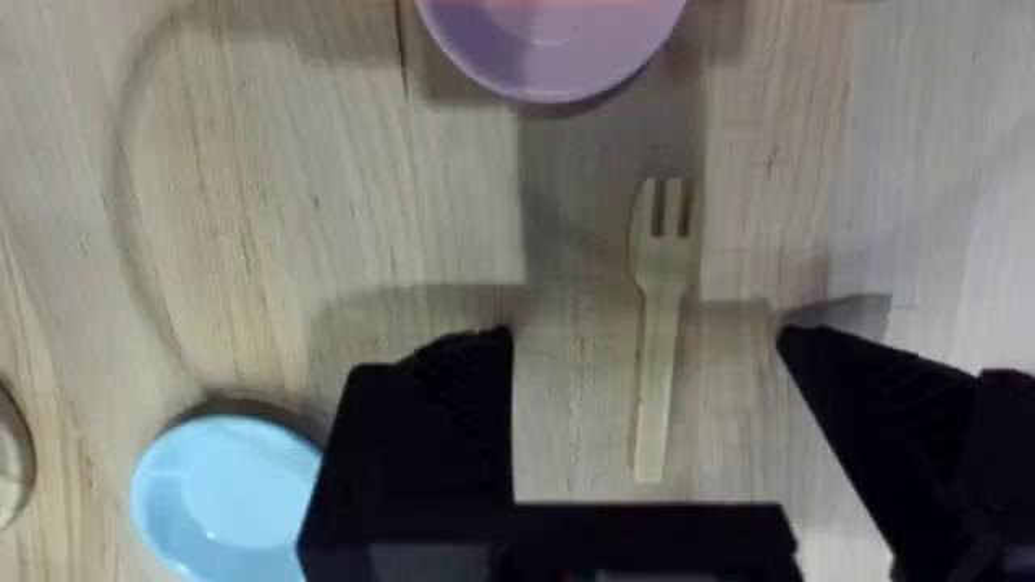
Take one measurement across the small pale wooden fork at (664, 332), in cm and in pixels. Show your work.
Physical size ≈ 9.9 cm
Opposite edges: (661, 178), (667, 445)
Size in the image = √((667 - 661)² + (445 - 178)²) = 267 px
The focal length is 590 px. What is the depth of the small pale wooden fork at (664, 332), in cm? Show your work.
Distance = focal length · physical size / size in the image = 590 · 9.9 / 267 = 21.9 cm
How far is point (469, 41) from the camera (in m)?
0.17
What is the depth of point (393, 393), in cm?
15.0
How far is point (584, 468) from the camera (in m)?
0.23
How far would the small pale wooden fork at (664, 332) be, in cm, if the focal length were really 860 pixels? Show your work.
Distance = focal length · physical size / size in the image = 860 · 9.9 / 267 = 31.9 cm
